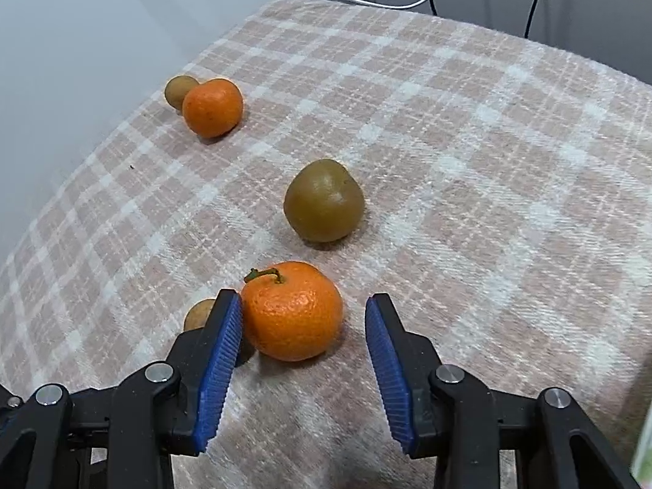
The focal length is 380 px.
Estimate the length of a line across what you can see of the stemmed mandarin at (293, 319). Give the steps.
True size ≈ 3.6 cm
Edge pixels: (287, 261), (298, 362)
Size in pixels = √((298 - 287)² + (362 - 261)²) = 102 px
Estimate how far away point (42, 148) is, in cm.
25.8
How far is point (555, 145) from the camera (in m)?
0.142
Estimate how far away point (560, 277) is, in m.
0.112
